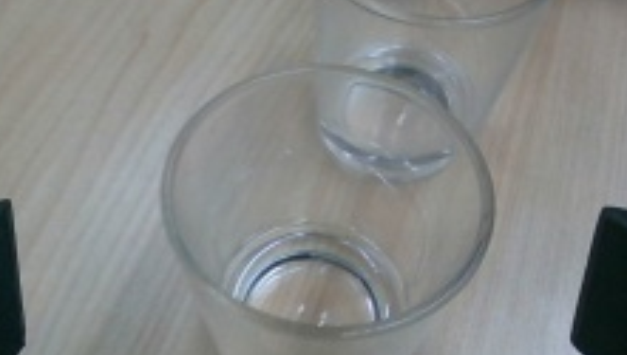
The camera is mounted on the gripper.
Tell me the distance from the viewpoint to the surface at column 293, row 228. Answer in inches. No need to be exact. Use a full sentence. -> The camera is separated from the surface at column 293, row 228 by 9 in.
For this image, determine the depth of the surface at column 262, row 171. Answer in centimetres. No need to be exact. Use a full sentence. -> The distance between the lens and the surface at column 262, row 171 is 18 cm.
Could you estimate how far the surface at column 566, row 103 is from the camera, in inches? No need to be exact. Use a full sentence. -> The surface at column 566, row 103 sits 11 in from the camera.
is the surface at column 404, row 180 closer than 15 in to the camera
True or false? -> true
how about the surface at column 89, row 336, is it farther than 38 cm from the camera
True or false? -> false
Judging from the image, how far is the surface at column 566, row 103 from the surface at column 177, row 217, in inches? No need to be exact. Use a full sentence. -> The estimated distance from the surface at column 177, row 217 to the surface at column 566, row 103 is 8 in.
